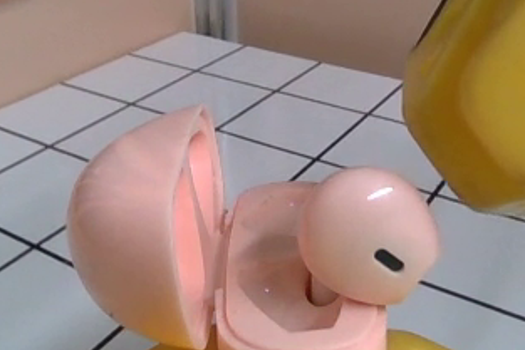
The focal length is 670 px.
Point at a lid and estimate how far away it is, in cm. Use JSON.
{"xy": [146, 201], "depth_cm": 7.5}
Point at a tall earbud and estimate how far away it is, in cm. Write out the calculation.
Pixel: (366, 231)
Edge pixels: (299, 236), (436, 236)
Span in the image = 436 − 299 = 137 px
Physical span ≈ 1.6 cm
Distance = focal length × physical span ÷ span in the image = 670 × 1.6 ÷ 137 = 7.8 cm
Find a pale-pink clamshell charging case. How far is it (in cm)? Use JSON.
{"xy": [173, 265], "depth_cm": 7.4}
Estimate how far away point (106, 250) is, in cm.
7.5
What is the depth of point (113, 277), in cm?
7.6
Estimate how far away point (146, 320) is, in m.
0.078
